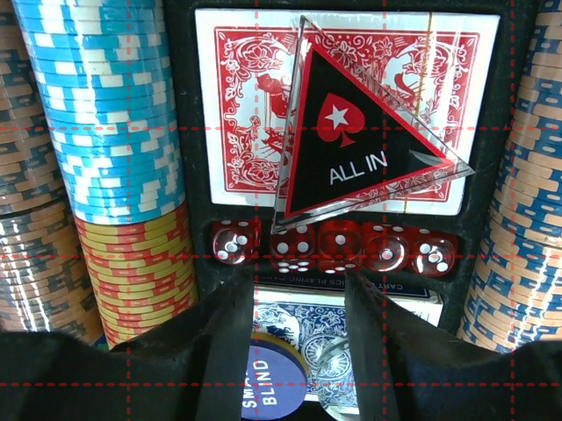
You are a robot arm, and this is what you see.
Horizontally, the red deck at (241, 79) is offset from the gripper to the left.
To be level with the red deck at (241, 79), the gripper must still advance 33 millimetres.
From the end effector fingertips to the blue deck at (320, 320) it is 23 millimetres.
